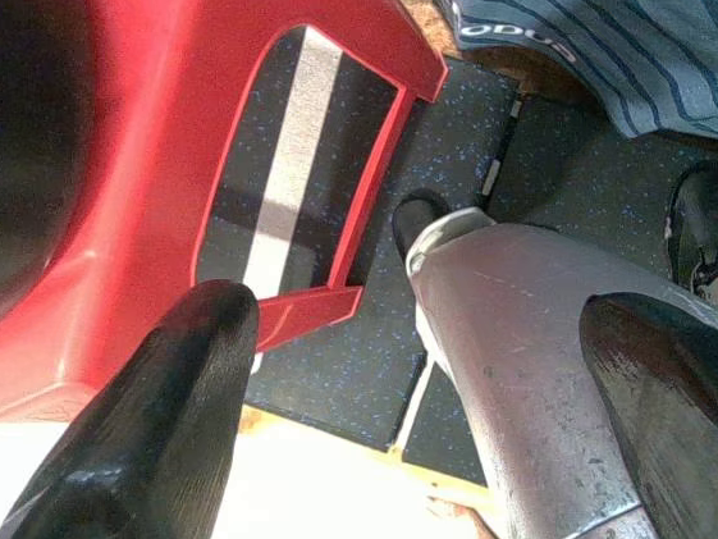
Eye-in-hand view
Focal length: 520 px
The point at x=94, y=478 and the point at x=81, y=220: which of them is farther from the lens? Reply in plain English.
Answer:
In this photo, of the point at x=94, y=478 and the point at x=81, y=220, the more distant one is the point at x=81, y=220.
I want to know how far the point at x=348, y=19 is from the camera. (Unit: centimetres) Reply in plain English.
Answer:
Along the camera's viewing axis, the point at x=348, y=19 is 29.4 centimetres out.
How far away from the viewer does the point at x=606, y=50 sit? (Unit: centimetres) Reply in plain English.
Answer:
The photo places the point at x=606, y=50 at a depth of 40.5 centimetres.
